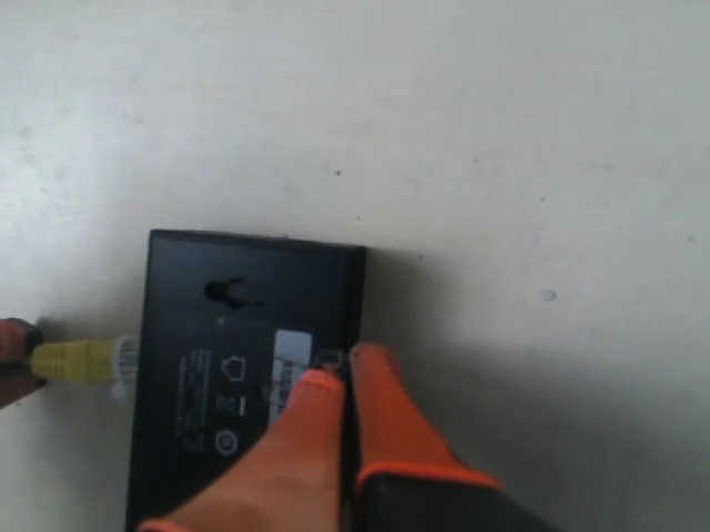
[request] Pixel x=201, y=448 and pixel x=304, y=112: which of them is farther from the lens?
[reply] I think pixel x=304, y=112.
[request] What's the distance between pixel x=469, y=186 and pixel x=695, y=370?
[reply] About 2.7in, straight-line.
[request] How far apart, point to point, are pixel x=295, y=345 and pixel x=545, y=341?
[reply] Just about 2.5in.
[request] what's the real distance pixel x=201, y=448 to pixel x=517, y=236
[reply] My estimate is 3.7in.
